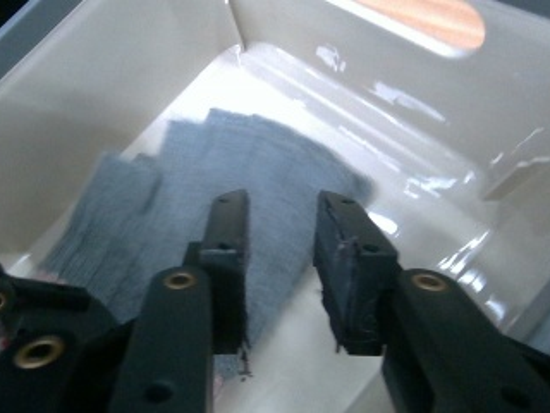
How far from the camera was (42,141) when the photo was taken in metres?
0.17

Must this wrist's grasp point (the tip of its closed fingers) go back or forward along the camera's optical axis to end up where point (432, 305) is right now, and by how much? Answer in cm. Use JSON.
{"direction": "back", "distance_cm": 4.9}

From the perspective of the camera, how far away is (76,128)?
0.590 ft

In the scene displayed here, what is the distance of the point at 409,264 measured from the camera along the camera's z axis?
0.545ft

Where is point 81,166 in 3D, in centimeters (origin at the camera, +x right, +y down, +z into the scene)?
(-10.5, -2.2, 19.4)

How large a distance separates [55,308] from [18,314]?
0.01 m

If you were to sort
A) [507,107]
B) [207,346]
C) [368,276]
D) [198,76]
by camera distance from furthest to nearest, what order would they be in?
[198,76] → [507,107] → [368,276] → [207,346]

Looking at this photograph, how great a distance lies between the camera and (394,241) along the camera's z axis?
0.17 meters

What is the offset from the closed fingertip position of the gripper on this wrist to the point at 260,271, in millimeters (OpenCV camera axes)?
(-6, 21, 44)

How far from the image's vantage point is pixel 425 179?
17.7cm

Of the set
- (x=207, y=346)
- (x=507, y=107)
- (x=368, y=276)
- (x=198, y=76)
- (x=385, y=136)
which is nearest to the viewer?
(x=207, y=346)

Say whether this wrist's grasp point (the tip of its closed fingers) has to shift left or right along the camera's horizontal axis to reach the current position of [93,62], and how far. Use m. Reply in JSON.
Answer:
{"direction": "left", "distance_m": 0.084}

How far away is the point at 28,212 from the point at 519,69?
0.22 meters

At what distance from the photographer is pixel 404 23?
0.469 ft

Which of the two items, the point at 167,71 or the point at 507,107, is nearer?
the point at 507,107

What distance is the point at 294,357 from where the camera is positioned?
161mm

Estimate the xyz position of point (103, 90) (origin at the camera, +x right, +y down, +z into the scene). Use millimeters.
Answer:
(-85, -58, 179)

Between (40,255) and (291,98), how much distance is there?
0.16m

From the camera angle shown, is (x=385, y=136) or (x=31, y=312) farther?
(x=385, y=136)

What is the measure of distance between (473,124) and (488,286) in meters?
0.07

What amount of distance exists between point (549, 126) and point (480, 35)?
3.7 centimetres

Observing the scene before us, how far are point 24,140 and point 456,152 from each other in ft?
0.65

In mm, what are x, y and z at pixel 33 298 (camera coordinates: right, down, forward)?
(-64, 24, 93)

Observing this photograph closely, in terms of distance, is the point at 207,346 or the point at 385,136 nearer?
the point at 207,346

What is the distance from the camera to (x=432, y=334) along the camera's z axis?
0.06 meters

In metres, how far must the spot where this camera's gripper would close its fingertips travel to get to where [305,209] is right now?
0.04

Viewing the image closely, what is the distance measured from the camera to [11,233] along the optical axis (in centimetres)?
18.5
